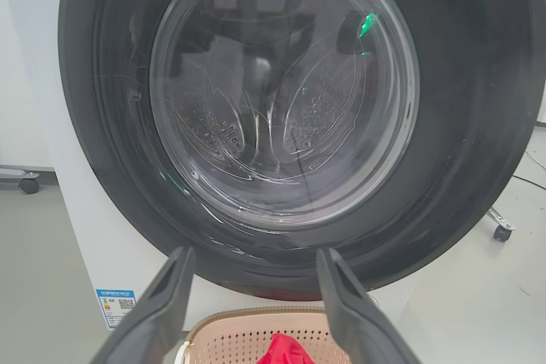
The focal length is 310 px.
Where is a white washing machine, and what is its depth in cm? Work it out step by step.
Position in the image: (346, 76)
Edges: (52, 157), (519, 157)
Apparent span = 519 - 52 = 467 px
Actual span ~ 52.8 cm
Depth = focal length * actual span / apparent span = 310 * 52.8 / 467 = 35.0 cm
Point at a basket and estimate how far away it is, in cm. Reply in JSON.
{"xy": [226, 344], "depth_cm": 50.2}
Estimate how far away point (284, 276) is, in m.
0.412
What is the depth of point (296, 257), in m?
0.422
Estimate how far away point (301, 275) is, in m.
0.411
